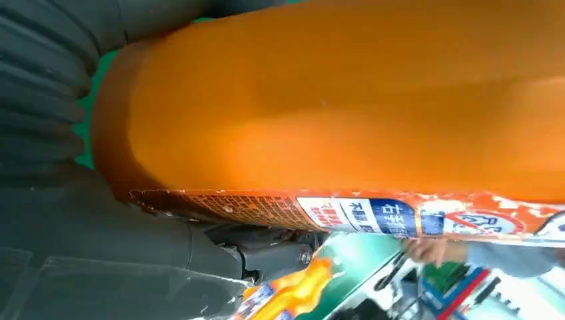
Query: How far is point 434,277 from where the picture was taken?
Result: Approximately 254.6 cm.
